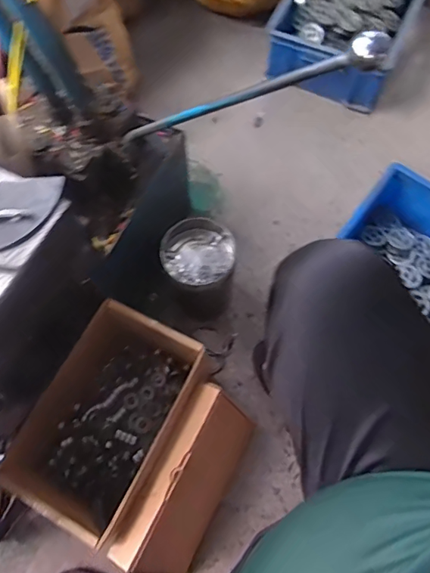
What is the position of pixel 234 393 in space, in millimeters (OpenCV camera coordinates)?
(36, 204, 912)

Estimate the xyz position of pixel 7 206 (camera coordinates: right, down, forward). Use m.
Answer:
(-0.245, -0.094, 0.546)

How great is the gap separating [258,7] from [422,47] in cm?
47.5

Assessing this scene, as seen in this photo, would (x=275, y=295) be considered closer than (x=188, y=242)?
Yes

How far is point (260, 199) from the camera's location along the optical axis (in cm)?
114.7

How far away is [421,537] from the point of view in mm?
352

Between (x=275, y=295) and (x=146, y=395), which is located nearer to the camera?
(x=275, y=295)

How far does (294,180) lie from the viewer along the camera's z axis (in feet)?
3.82

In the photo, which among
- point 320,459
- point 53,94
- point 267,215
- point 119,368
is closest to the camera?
point 320,459

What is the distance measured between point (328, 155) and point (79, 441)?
0.87 metres

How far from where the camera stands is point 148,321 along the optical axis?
0.76 meters

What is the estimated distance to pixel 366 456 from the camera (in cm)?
45.9

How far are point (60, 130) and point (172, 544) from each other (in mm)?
684

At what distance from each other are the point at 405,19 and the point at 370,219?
61.7cm

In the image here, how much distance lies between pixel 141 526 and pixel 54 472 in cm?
20.8

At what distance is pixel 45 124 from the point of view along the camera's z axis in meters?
0.71

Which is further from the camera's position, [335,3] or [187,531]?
[335,3]

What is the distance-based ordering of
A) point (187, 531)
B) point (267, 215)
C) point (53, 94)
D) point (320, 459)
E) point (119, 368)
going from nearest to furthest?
point (320, 459)
point (53, 94)
point (187, 531)
point (119, 368)
point (267, 215)

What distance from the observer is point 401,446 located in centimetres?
45.4

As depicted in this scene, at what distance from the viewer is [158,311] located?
0.99 meters

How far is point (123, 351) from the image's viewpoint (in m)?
0.91

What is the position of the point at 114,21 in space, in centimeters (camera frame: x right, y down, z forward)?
(-23.7, -62.6, 107.8)

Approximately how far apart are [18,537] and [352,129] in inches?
44.71
